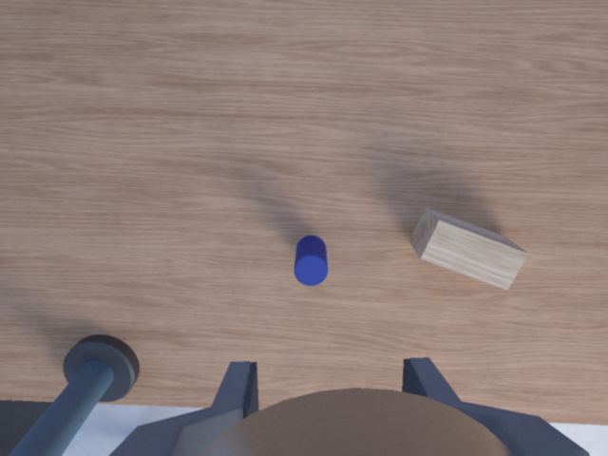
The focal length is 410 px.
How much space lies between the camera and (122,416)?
156.9cm

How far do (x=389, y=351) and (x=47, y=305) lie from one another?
0.43 meters

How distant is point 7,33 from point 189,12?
18.8 centimetres

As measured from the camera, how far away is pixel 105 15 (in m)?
0.41

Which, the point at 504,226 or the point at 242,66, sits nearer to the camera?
the point at 242,66

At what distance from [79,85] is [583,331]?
0.64 m

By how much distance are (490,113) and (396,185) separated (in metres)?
0.12

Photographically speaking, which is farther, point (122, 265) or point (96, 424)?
point (96, 424)

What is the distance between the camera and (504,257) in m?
0.42

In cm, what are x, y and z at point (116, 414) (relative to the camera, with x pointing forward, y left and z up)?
(156.7, 72.1, -71.7)

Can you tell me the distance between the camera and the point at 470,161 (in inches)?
17.36

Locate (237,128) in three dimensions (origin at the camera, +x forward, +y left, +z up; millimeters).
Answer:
(436, 72, 106)

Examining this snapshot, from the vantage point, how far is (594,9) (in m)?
0.39

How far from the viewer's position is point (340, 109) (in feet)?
1.40

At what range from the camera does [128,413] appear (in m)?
1.56

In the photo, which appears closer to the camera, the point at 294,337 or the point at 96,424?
the point at 294,337

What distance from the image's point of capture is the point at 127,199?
18.21 inches
